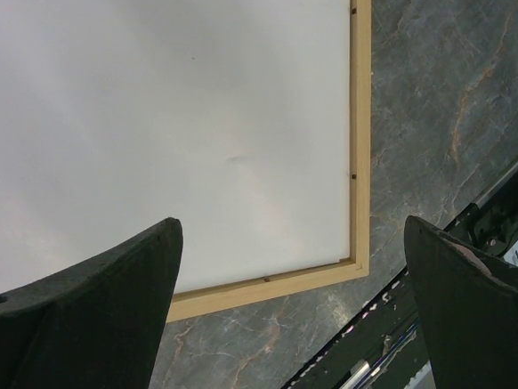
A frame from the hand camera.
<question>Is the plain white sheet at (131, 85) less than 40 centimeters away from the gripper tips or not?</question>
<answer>Yes</answer>
